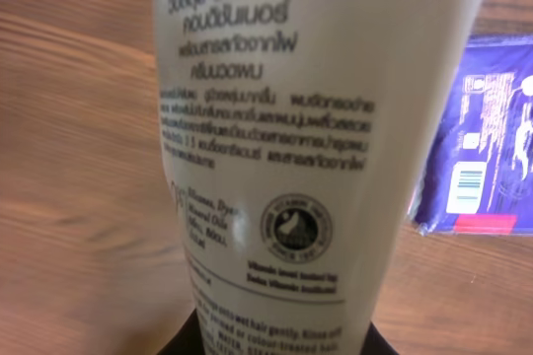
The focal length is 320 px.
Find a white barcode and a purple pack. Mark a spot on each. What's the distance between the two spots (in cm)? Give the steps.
White barcode: at (465, 187), depth ≈ 20.3 cm
Purple pack: at (502, 187), depth ≈ 20.0 cm
Offset in the image plane ≈ 2.2 cm
Depth offset = 20.3 - 20.0 = 0.3 cm
Straight-line distance = sqrt(offset in the image plane^2 + depth offset^2) = sqrt(2.2^2 + 0.3^2) = 2.2 cm
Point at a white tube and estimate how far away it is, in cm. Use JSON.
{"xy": [305, 82], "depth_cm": 4.8}
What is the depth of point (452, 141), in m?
0.199
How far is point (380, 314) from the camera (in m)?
0.295
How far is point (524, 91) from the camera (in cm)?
18.3
